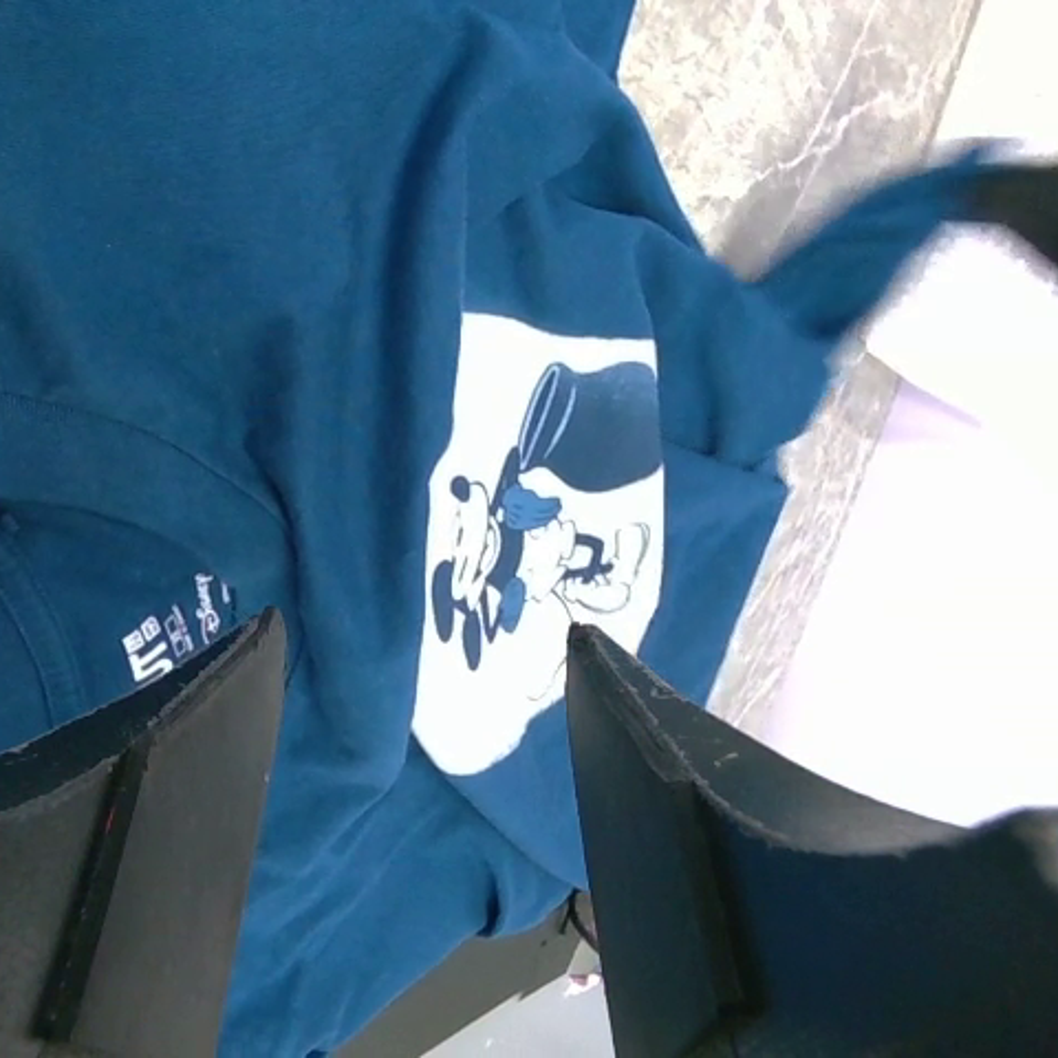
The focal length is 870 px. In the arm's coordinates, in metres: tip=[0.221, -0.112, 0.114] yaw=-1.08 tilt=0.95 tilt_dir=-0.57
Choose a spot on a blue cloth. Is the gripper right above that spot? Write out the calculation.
Blue cloth: pixel (325, 314)
Where the gripper would land: (122, 487)
Error right in the image ≈ 0.066 m
Error up in the image ≈ 0.030 m
Image right, in the arm's axes = (cos(yaw), sin(yaw)) = (cos(-1.08), sin(-1.08)) = (0.471, -0.882)
Image up, in the arm's axes = (-sin(yaw), cos(yaw)) = (0.882, 0.471)
Move = error right × image right + error up × image up = 0.066 × (0.471, -0.882) + 0.030 × (0.882, 0.471) = (0.058, -0.044) m
New position = tip + move = (0.221, -0.112) + (0.058, -0.044) = (0.279, -0.156) m
Length of the move = √(0.058² + (-0.044)²) = 0.073 m
Lined up (within 0.02 m)? 0.073 ≥ 0.02, so no
